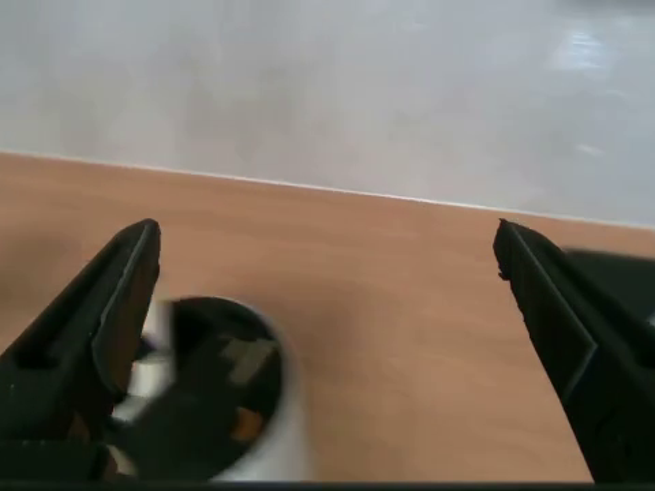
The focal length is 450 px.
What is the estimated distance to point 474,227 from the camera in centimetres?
72.7

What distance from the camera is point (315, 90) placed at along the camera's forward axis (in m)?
0.668

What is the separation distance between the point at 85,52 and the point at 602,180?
2.754 ft

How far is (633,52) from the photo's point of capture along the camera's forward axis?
551 mm

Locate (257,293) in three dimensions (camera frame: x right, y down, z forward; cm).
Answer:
(-10.4, 7.1, 64.5)

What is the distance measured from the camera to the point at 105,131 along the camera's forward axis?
81.4 cm

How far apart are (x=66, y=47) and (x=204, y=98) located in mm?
253

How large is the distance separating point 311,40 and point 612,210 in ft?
1.698

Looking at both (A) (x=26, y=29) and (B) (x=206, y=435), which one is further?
(A) (x=26, y=29)

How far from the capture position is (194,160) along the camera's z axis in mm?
813

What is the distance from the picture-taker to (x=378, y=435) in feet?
1.593

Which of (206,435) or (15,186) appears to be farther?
(15,186)

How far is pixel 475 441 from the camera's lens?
48.3 cm

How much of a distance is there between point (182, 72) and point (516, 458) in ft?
2.290

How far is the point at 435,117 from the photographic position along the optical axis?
2.153 ft

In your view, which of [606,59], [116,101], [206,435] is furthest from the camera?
[116,101]

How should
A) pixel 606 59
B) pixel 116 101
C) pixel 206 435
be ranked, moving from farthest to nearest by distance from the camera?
1. pixel 116 101
2. pixel 606 59
3. pixel 206 435

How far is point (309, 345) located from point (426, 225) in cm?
29.2

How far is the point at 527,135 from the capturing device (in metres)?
0.646

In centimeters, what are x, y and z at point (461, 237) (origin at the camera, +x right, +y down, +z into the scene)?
(21.1, -1.2, 71.8)

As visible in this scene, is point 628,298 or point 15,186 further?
point 15,186

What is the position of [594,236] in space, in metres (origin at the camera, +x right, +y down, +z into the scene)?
(0.411, -0.014, 0.709)

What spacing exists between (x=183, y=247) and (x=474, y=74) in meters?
0.511
